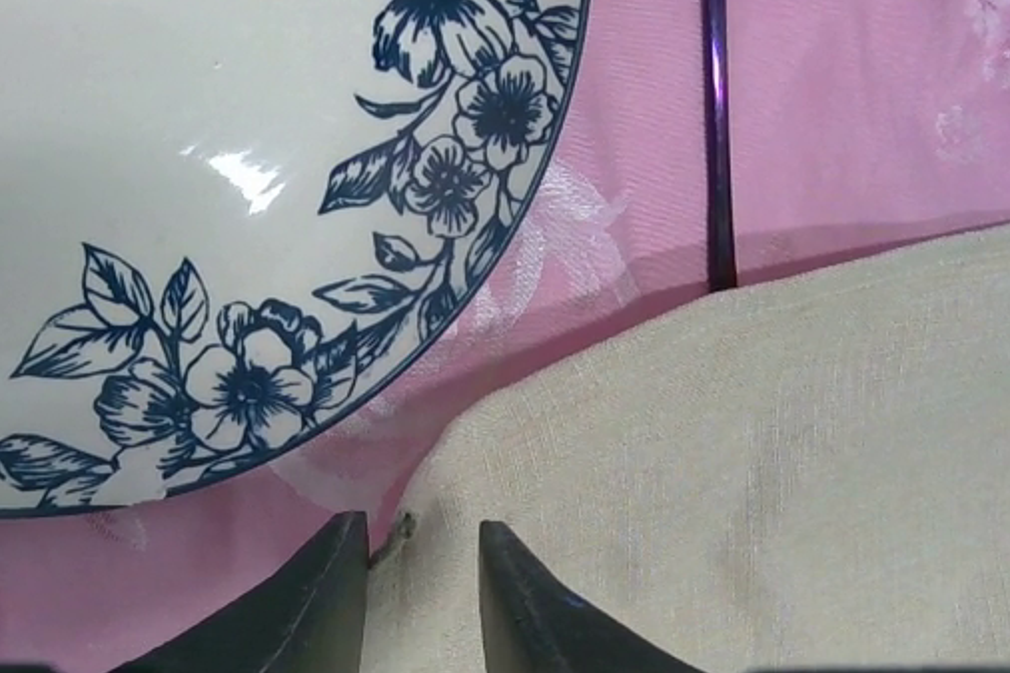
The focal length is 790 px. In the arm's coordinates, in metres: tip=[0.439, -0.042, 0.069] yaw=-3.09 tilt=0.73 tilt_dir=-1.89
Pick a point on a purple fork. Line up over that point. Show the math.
Purple fork: pixel (717, 114)
Where the gripper would land: (371, 484)
Error right in the picture ≈ 0.089 m
Error up in the picture ≈ 0.089 m
Picture right, in the arm's axes = (cos(yaw), sin(yaw)) = (cos(-3.09), sin(-3.09)) = (-0.999, -0.052)
Picture up, in the arm's axes = (-sin(yaw), cos(yaw)) = (0.052, -0.999)
Move = error right * picture right + error up * picture up = 0.089 * (-0.999, -0.052) + 0.089 * (0.052, -0.999) = (-0.084, -0.094) m
New position = tip + move = (0.439, -0.042) + (-0.084, -0.094) = (0.355, -0.136) m
Length of the move = sqrt((-0.084)^2 + (-0.094)^2) = 0.126 m
Lined up before moving (within 0.02 m)? 0.126 >= 0.02, so no
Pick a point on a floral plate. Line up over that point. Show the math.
Floral plate: pixel (44, 194)
Where the gripper would land: (371, 484)
Error right in the picture ≈ -0.065 m
Error up in the picture ≈ 0.063 m
Picture right, in the arm's axes = (cos(yaw), sin(yaw)) = (cos(-3.09), sin(-3.09)) = (-0.999, -0.052)
Picture up, in the arm's axes = (-sin(yaw), cos(yaw)) = (0.052, -0.999)
Move = error right * picture right + error up * picture up = -0.065 * (-0.999, -0.052) + 0.063 * (0.052, -0.999) = (0.068, -0.060) m
New position = tip + move = (0.439, -0.042) + (0.068, -0.060) = (0.507, -0.102) m
Length of the move = sqrt(0.068^2 + (-0.060)^2) = 0.091 m
Lined up before moving (within 0.02 m)? 0.091 >= 0.02, so no
